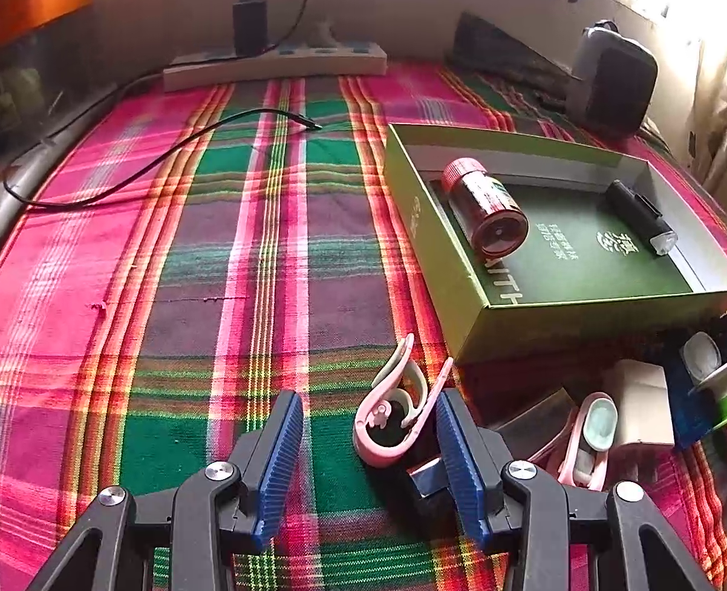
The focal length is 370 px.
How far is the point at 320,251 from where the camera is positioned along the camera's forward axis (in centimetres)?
18.3

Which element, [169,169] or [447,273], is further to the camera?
[169,169]

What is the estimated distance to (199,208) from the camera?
7.95 inches

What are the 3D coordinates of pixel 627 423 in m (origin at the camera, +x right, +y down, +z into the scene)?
(0.107, 0.051, 0.117)

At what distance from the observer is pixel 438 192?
0.222 m

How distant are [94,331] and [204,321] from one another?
0.060 metres

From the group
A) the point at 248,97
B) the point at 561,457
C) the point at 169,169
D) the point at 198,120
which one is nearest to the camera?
the point at 561,457

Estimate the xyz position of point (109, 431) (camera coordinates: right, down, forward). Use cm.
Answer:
(-10.2, 5.4, 11.7)

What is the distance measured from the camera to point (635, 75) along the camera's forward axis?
0.292 m

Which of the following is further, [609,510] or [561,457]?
[561,457]

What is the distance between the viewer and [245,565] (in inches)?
3.73

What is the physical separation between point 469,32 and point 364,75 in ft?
0.665

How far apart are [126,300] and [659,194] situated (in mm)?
390

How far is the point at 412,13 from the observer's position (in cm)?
40.5

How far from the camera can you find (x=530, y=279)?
181 mm

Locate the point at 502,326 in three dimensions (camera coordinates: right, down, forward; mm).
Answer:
(51, 11, 129)

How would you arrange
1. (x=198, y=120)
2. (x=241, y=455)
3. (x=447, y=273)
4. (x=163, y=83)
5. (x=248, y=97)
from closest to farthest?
(x=241, y=455), (x=447, y=273), (x=198, y=120), (x=248, y=97), (x=163, y=83)

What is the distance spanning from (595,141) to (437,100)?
196mm

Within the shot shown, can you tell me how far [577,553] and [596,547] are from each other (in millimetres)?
66

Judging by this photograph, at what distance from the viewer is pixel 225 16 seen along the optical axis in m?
0.366

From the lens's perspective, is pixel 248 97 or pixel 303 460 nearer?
pixel 303 460

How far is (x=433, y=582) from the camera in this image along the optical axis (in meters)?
0.096

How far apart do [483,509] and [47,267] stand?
0.247m
